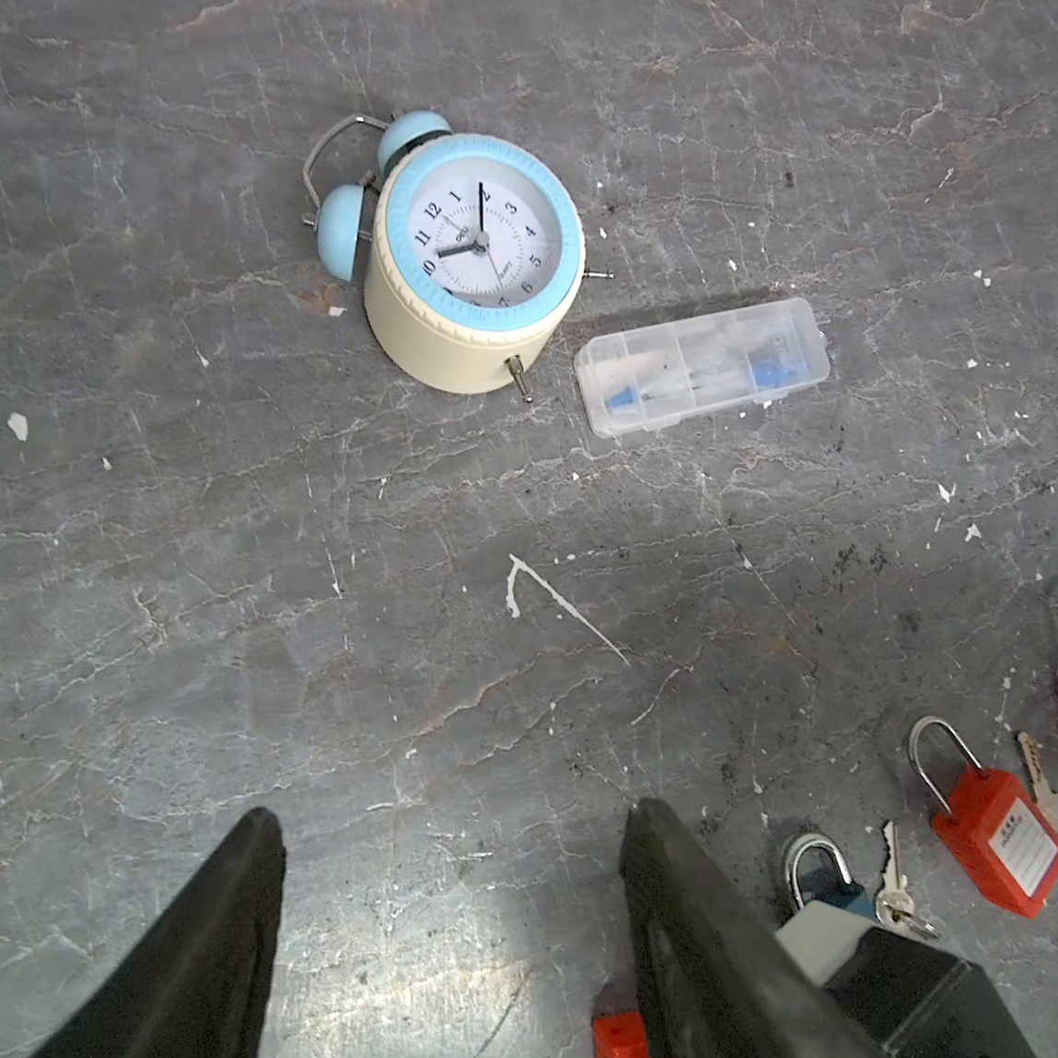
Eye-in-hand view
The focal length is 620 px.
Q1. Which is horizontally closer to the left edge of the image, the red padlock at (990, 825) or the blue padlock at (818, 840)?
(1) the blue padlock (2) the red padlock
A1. 1

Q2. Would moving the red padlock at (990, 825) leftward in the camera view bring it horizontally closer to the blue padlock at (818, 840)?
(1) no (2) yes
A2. 2

